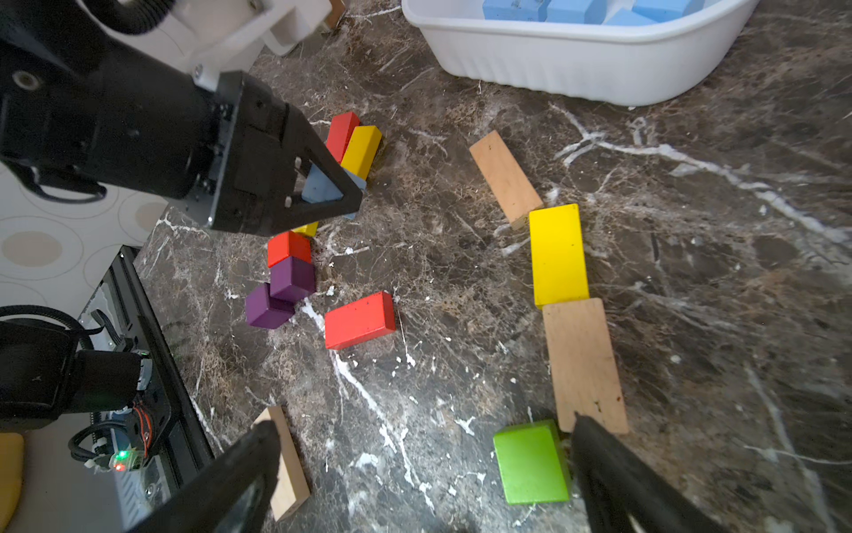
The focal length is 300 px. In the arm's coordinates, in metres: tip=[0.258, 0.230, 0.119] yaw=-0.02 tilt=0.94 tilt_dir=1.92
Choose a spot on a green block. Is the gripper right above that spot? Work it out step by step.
Green block: pixel (530, 461)
Spot straight below the gripper: (503, 415)
Error right in the picture: about 0.018 m
Error up in the picture: about -0.017 m
Picture right, in the arm's axes = (cos(yaw), sin(yaw)) = (cos(-0.02), sin(-0.02)) = (1.000, -0.020)
Picture up, in the arm's axes = (-sin(yaw), cos(yaw)) = (0.020, 1.000)
Move = error right * picture right + error up * picture up = 0.018 * (1.000, -0.020) + (-0.017) * (0.020, 1.000) = (0.018, -0.017) m
Target = tip + move = (0.258, 0.230) + (0.018, -0.017) = (0.276, 0.213) m
Length of the move = sqrt(0.018^2 + (-0.017)^2) = 0.025 m
Lined up (within 0.02 m)? 0.025 >= 0.02, so no
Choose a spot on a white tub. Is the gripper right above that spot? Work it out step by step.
White tub: pixel (576, 64)
Spot straight below the gripper: (503, 415)
Error right in the picture: about 0.075 m
Error up in the picture: about 0.194 m
Picture right, in the arm's axes = (cos(yaw), sin(yaw)) = (cos(-0.02), sin(-0.02)) = (1.000, -0.020)
Picture up, in the arm's axes = (-sin(yaw), cos(yaw)) = (0.020, 1.000)
Move = error right * picture right + error up * picture up = 0.075 * (1.000, -0.020) + 0.194 * (0.020, 1.000) = (0.079, 0.193) m
Target = tip + move = (0.258, 0.230) + (0.079, 0.193) = (0.337, 0.423) m
Length of the move = sqrt(0.079^2 + 0.193^2) = 0.209 m
Lined up (within 0.02 m)? 0.209 >= 0.02, so no
